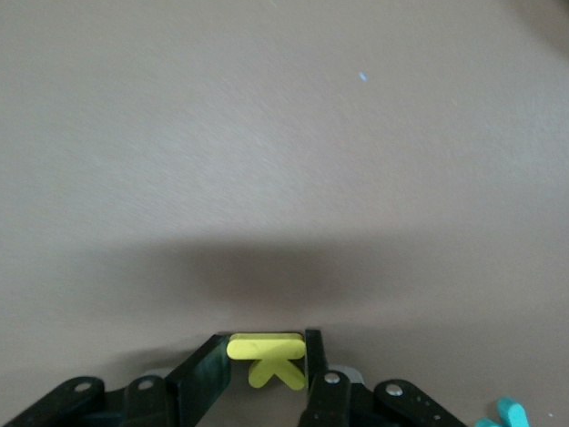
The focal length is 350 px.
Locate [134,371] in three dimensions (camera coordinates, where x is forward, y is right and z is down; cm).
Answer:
(15.3, -6.6, 7.0)

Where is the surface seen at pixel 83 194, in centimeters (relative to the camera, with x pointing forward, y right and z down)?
(15.2, -8.7, -0.8)

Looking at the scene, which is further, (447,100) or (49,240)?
(447,100)

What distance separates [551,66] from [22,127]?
0.251 metres

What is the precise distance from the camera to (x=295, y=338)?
0.148 meters

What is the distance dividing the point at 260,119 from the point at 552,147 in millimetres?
147

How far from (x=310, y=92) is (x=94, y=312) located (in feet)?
0.451

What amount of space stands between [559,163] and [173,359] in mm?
209

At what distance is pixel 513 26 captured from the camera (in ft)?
0.574

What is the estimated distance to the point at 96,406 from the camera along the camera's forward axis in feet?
0.334

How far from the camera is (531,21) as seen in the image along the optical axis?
0.176 m

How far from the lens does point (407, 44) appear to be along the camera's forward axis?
169mm

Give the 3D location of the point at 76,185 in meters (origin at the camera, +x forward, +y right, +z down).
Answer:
(0.152, -0.090, -0.012)

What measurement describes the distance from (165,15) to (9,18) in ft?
0.210

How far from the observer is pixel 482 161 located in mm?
172

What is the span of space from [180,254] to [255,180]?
0.153 feet

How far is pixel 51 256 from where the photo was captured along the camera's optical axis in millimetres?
150

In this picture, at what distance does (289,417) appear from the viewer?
0.523ft

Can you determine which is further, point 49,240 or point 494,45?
point 494,45

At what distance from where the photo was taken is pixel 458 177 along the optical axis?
171 mm

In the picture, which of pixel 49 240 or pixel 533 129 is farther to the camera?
pixel 533 129
